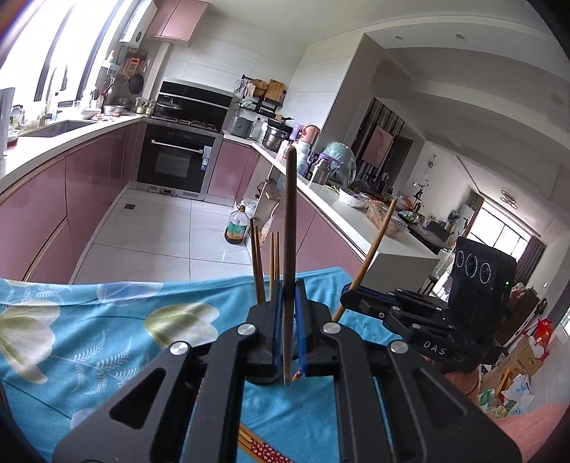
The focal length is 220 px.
Seen from the camera, the point at 157,125 lies at a depth of 6 feet.
Measured from the camera, the point at 466,197 is 15 feet away.
The camera's distance to the point at 184,116 comes out to 7 feet.
The camera sees the point at 255,122 at a depth of 8 feet.
The actual distance between the point at 255,122 and the point at 157,125 is close to 4 feet.
From where the picture was taken, the point at 414,152 is about 13 feet away.
The point at 384,160 lies at roughly 12 feet from the camera.
